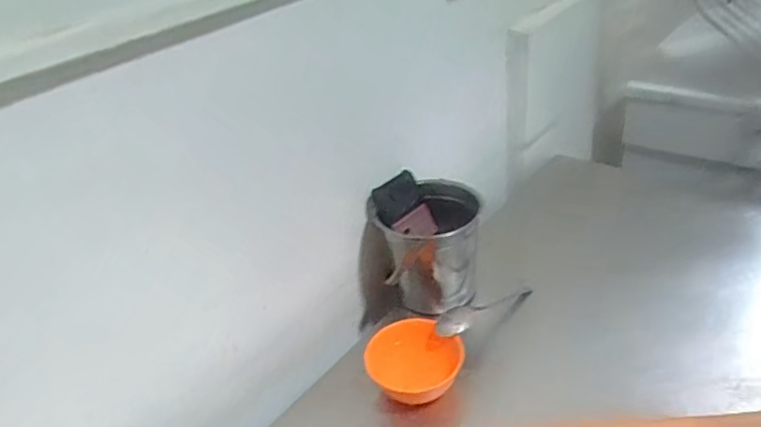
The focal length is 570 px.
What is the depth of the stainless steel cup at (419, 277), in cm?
74.1
